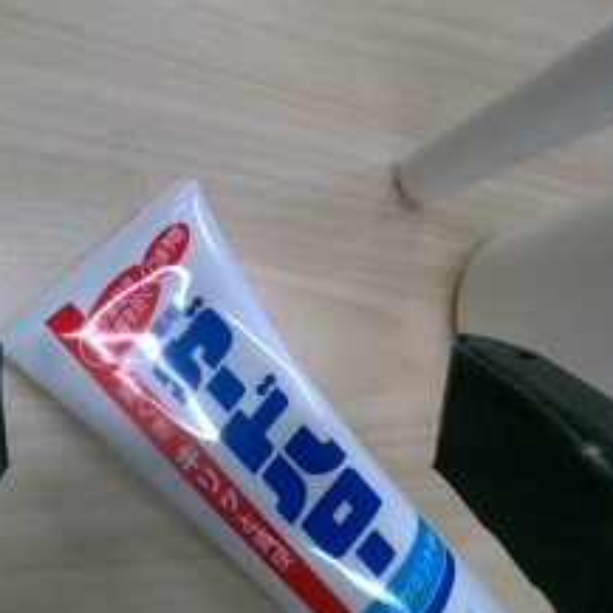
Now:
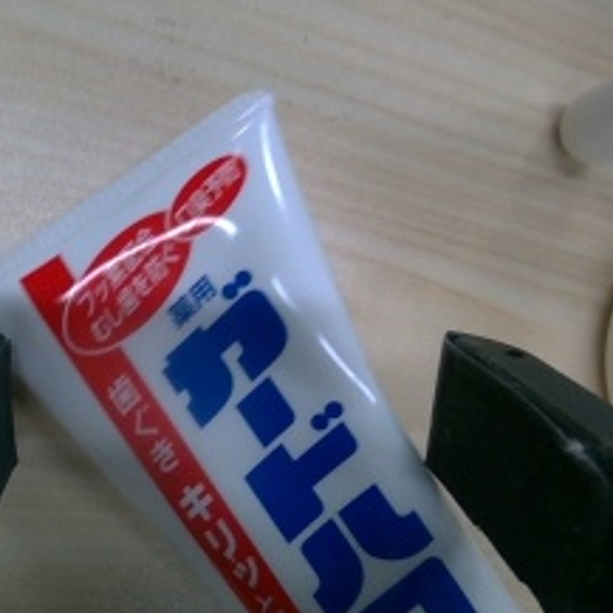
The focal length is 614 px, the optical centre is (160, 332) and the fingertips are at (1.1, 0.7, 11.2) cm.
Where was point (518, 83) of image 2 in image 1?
[365, 151]
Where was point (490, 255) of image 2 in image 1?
[365, 273]
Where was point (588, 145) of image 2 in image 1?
[421, 188]
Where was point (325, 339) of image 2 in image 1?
[257, 338]
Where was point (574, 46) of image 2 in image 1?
[400, 122]
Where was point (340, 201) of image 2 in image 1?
[254, 246]
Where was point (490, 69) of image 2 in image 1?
[344, 143]
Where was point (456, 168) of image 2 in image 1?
[331, 214]
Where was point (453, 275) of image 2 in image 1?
[341, 289]
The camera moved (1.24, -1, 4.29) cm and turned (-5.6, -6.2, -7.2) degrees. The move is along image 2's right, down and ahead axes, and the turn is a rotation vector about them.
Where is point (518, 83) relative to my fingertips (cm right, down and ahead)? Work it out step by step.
Same point in image 1: (365, 151)
Lens distortion: small
Corrected for the turn = (365, 151) rotated by (5.6, 6.2, 7.2) degrees = (477, 108)
Parallax in x = 477 − 518 = -41 px
Pixels from centre = 477 − 160 = 317 px
Depth = (focal length × move right − pixels from centre × move ahead) / parallax = (614 × 1.24 − 317 × 4.29) / (-41) = (761.36 − 1359.93) / (-41) = -598.57 / (-41) = 14.6 cm
Right of the camera = (x − centre x) × depth / focal length = (518 − 160) × 14.6 / 614 = 8.5 cm
Down from the camera = (y − centre y) × depth / focal length = (83 − 332) × 14.6 / 614 = -5.9 cm
From the fingertips = (right, down, depth) − fingertips = (8.5, -5.9, 14.6) − (1.1, 0.7, 11.2) = (7.4, -6.6, 3.4) cm
Between the fingers? no
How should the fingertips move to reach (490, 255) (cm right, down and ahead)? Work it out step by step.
Same point in image 1: (365, 273)
Lens distortion: small
Corrected for the turn = (365, 273) rotated by (5.6, 6.2, 7.2) degrees = (455, 240)
Parallax in x = 455 − 490 = -35 px
Pixels from centre = 455 − 160 = 295 px
Depth = (focal length × move right − pixels from centre × move ahead) / parallax = (614 × 1.24 − 295 × 4.29) / (-35) = (761.36 − 1265.55) / (-35) = -504.19 / (-35) = 14.4 cm
Right of the camera = (x − centre x) × depth / focal length = (490 − 160) × 14.4 / 614 = 7.7 cm
Down from the camera = (y − centre y) × depth / focal length = (255 − 332) × 14.4 / 614 = -1.8 cm
From the fingertips = (right, down, depth) − fingertips = (7.7, -1.8, 14.4) − (1.1, 0.7, 11.2) = (6.6, -2.5, 3.2) cm
Between the fingers? no
